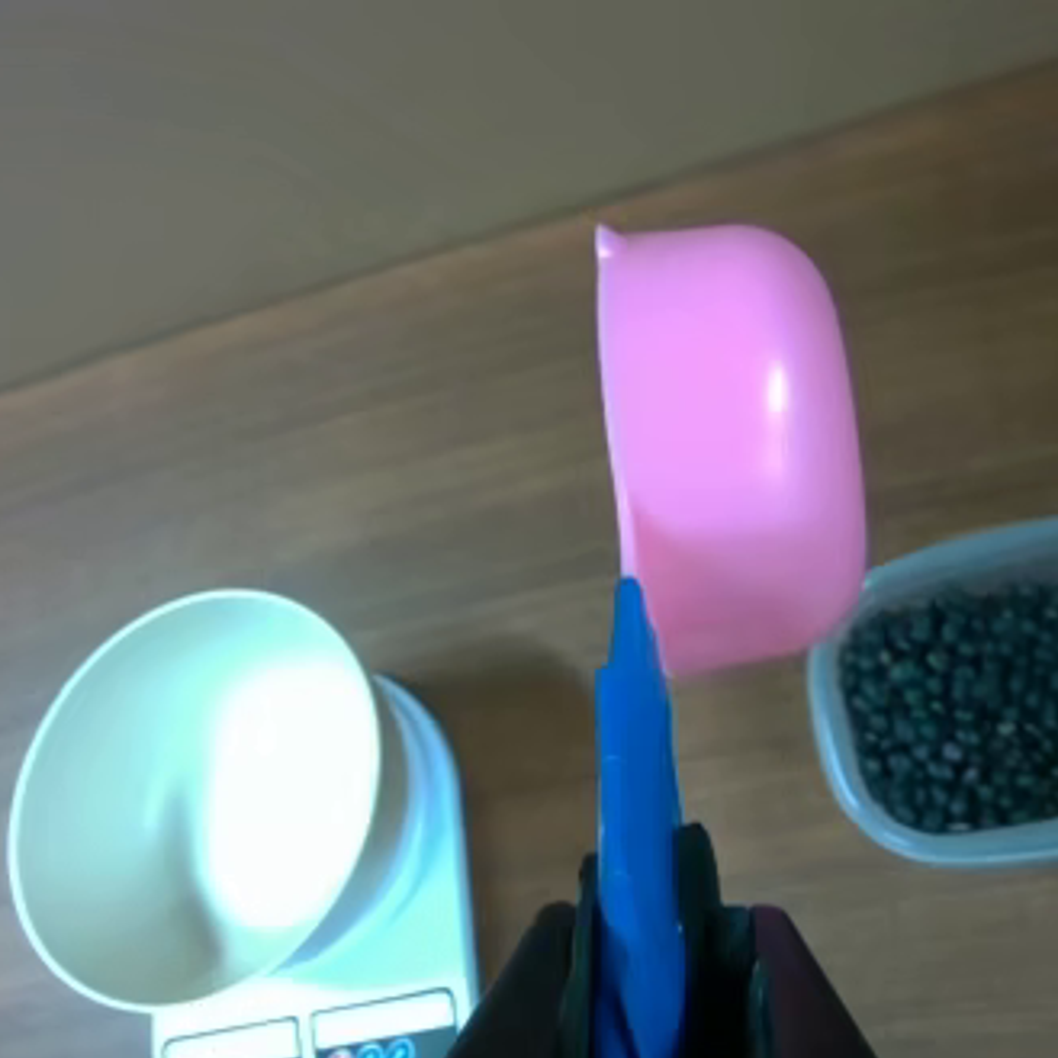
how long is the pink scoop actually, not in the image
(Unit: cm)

6.2 cm

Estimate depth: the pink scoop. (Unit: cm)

13.8 cm

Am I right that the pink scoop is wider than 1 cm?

Yes

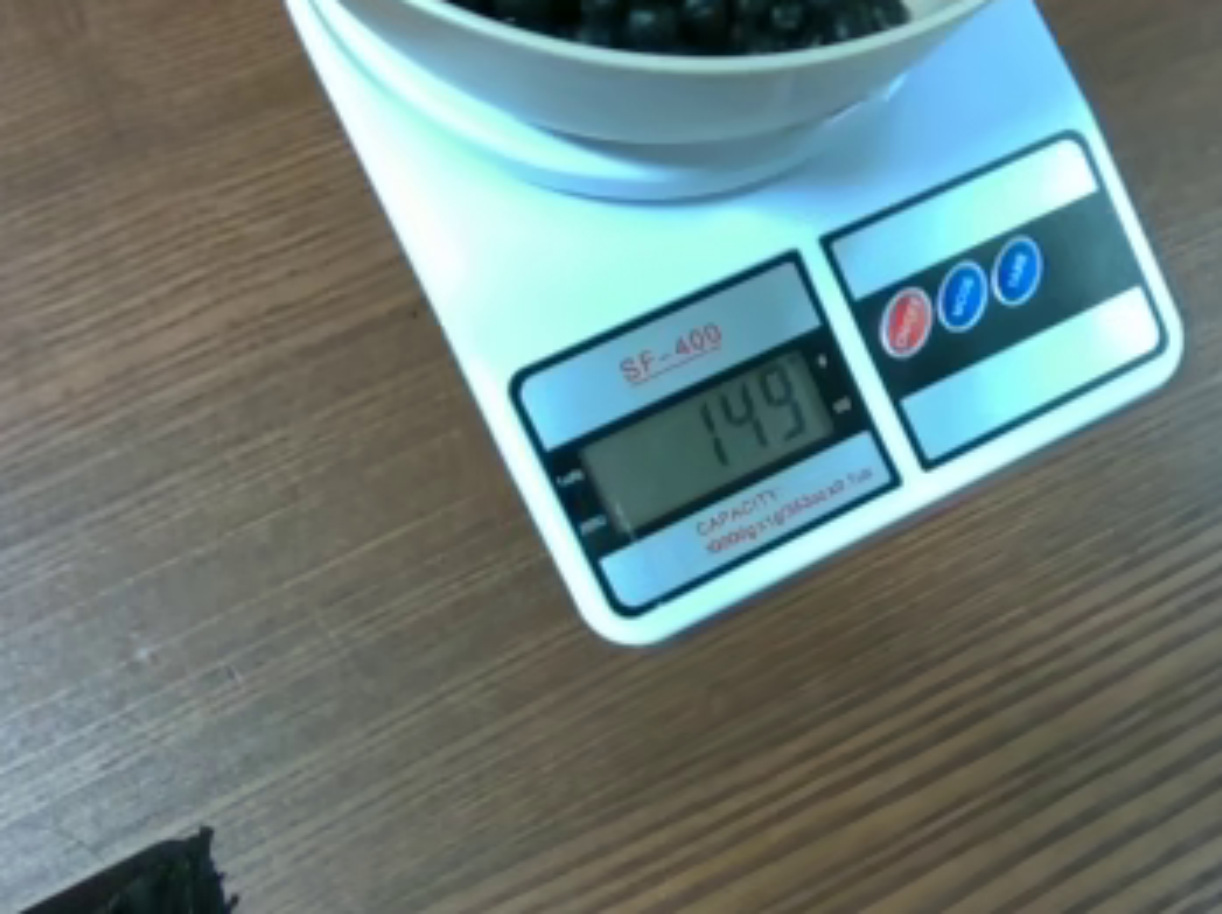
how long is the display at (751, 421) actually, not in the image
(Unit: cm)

5.2 cm

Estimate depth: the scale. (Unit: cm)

24.3 cm

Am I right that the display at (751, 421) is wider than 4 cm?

No

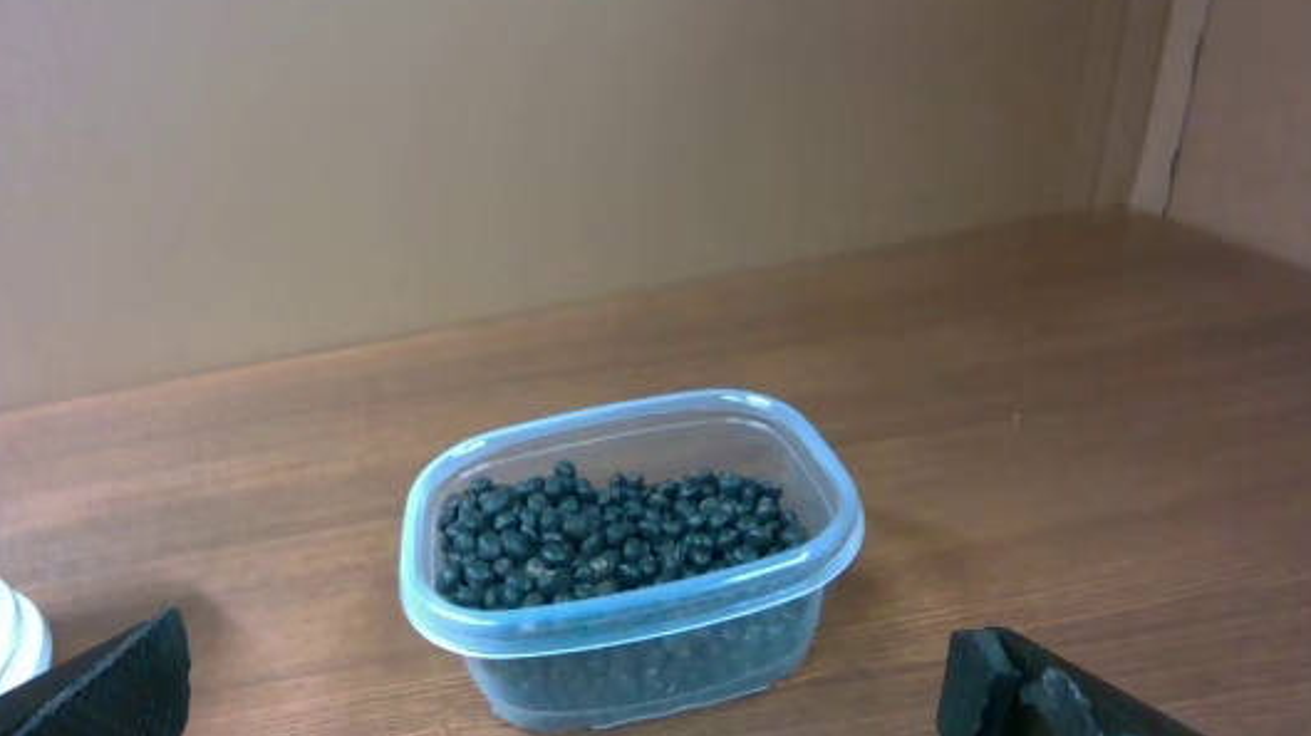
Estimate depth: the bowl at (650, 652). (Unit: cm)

26.0 cm

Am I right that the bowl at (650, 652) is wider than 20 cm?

No

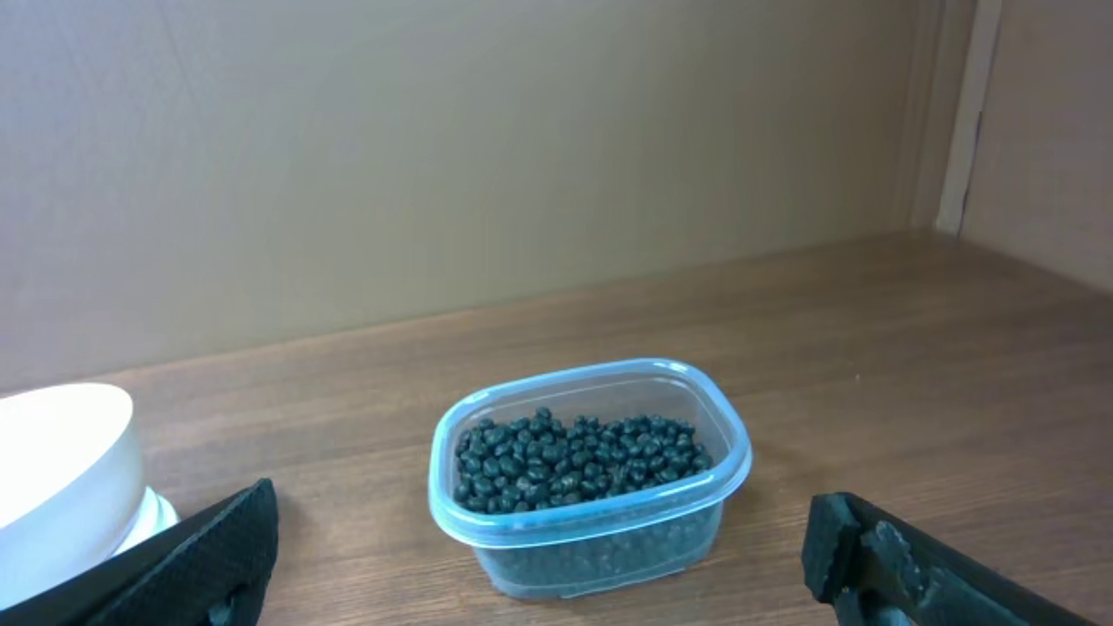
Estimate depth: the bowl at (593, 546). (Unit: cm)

26.0 cm

